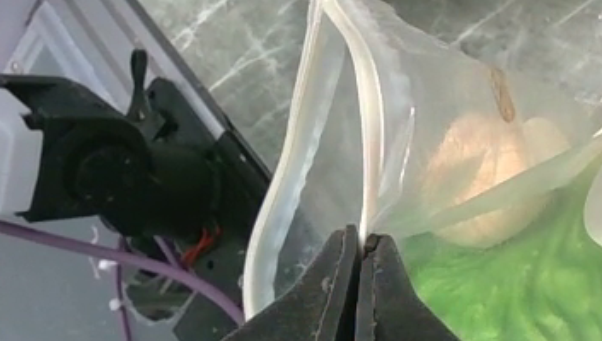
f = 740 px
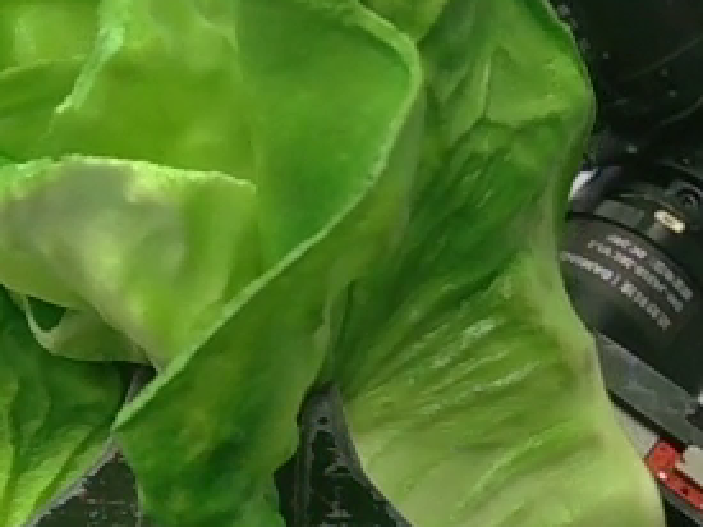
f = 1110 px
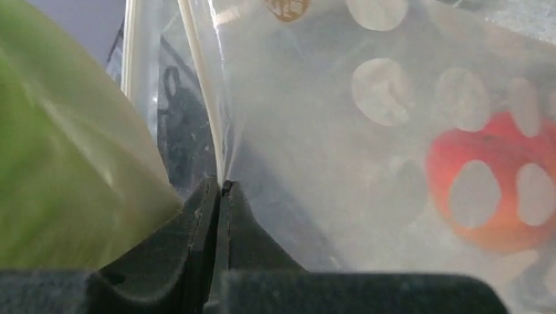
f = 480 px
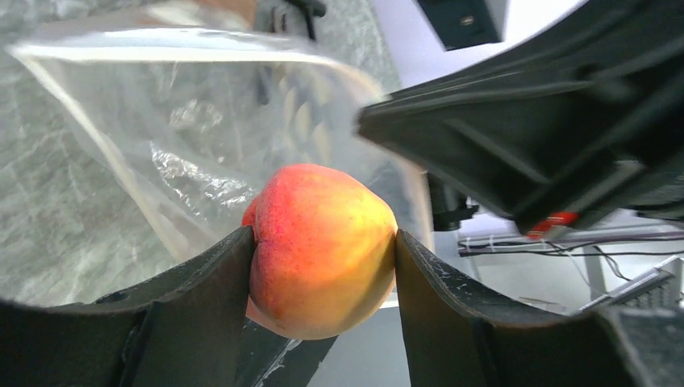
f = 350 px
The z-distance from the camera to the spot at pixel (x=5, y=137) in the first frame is 39.0 cm.
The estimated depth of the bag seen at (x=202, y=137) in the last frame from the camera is 33.1 cm.
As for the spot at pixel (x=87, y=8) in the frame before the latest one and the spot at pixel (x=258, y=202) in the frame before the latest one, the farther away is the spot at pixel (x=87, y=8) in the frame before the latest one.
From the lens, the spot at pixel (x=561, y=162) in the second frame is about 14.3 cm away.
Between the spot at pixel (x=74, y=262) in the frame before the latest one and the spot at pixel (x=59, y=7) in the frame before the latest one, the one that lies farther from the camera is the spot at pixel (x=59, y=7) in the frame before the latest one.
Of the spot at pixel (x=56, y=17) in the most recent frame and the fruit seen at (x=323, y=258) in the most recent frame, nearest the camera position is the fruit seen at (x=323, y=258) in the most recent frame.
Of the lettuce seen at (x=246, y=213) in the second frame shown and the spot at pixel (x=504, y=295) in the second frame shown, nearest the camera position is the lettuce seen at (x=246, y=213) in the second frame shown.
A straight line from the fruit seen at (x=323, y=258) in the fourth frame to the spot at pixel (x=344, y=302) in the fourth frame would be 1.9 cm long.
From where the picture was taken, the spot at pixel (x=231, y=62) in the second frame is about 11.2 cm away.
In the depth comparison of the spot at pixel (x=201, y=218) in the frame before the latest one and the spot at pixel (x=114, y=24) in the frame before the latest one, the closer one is the spot at pixel (x=201, y=218) in the frame before the latest one.
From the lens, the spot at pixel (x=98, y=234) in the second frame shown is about 10.4 cm away.
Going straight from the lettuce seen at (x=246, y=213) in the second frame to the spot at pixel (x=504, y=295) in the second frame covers 4.6 cm.
